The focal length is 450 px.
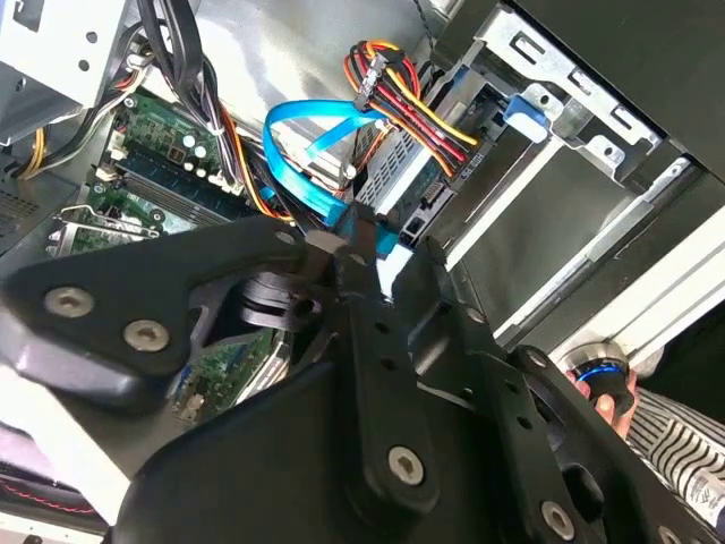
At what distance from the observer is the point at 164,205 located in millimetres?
325

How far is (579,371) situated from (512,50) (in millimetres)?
389

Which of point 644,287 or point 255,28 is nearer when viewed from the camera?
point 255,28

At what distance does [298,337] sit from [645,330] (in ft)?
1.49

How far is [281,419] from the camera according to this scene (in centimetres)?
7.1

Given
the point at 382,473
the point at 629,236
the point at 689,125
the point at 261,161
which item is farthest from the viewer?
the point at 261,161

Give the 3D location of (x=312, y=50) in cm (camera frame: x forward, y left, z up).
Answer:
(29.7, 3.2, 14.6)

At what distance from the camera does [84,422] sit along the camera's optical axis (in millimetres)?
62

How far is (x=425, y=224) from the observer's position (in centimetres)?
19.8

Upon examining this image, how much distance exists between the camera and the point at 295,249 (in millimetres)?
107

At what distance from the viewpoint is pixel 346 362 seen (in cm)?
8.2

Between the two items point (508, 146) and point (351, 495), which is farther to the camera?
point (508, 146)

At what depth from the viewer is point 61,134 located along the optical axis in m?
0.31

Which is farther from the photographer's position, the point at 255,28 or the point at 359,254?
the point at 255,28

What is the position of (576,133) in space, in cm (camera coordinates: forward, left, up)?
(17.3, -8.4, 5.3)

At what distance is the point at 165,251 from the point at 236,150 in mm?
188

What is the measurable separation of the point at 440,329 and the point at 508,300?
5.74 inches

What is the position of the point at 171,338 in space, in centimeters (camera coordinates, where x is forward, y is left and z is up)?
(6.9, 2.9, -1.1)

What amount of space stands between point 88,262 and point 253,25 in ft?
0.87

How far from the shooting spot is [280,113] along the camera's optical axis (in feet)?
0.60

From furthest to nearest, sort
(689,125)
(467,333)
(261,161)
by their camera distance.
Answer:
(261,161) → (689,125) → (467,333)

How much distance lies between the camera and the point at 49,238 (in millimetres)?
314

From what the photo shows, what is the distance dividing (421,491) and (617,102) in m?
0.15
